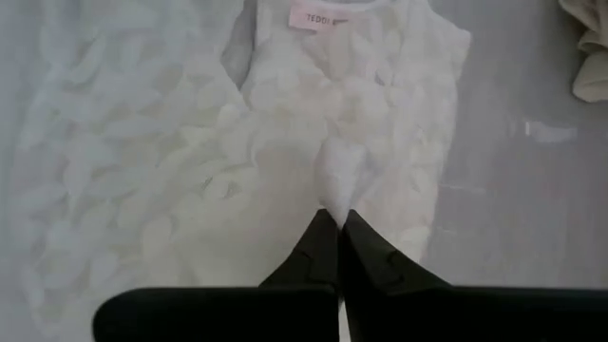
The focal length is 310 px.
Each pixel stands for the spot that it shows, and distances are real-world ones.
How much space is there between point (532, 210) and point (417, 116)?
14.3 cm

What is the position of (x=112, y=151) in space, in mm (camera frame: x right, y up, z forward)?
(-92, 10, 146)

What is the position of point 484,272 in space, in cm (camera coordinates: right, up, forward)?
(13.1, -7.3, 22.3)

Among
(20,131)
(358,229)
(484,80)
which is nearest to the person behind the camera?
(358,229)

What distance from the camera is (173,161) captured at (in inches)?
6.03

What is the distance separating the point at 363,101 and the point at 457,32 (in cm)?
7.8

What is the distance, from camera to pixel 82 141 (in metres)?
0.142

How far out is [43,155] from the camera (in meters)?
0.139

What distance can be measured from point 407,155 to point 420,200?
0.093 ft

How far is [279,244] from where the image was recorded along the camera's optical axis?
0.522ft

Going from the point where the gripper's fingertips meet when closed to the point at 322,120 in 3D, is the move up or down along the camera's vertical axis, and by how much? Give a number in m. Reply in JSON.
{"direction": "up", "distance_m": 0.047}

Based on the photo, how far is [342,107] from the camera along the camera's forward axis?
16.9 cm

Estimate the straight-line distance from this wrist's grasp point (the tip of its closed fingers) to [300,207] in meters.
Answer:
0.054

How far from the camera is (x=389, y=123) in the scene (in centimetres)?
17.5

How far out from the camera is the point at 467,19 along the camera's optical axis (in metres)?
0.230

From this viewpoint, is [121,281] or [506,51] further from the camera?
[506,51]

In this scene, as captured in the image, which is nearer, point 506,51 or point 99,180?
point 99,180

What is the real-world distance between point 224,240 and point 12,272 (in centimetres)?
9.2

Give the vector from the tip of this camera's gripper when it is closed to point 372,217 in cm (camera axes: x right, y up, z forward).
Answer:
(2.7, -0.6, 5.9)

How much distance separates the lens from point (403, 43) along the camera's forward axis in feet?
0.601

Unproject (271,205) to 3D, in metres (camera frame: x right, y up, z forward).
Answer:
(-0.018, -0.018, 0.162)

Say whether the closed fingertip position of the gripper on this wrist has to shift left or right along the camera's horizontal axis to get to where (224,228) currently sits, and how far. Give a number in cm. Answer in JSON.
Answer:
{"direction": "left", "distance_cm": 5.2}

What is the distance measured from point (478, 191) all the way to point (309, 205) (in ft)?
0.459

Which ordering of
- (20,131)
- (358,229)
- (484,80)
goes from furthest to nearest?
(484,80), (20,131), (358,229)

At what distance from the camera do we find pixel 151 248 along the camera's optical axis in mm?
150

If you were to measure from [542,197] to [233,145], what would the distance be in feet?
0.808
